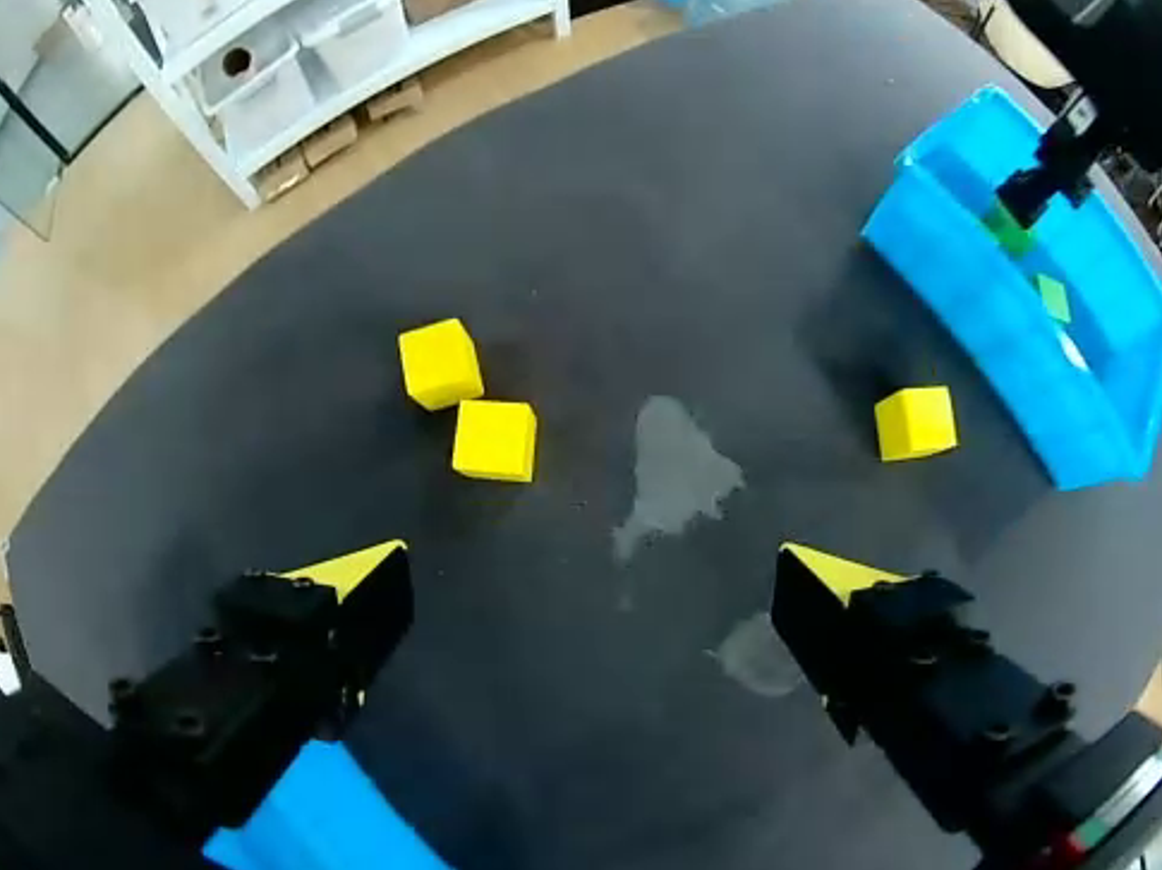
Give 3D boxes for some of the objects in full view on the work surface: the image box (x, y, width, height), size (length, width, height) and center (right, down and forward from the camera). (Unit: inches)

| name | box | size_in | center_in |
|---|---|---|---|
| yellow cube | [874, 386, 84, 77] | [1.3, 1.3, 1.2] | [6.5, 0.1, 8.5] |

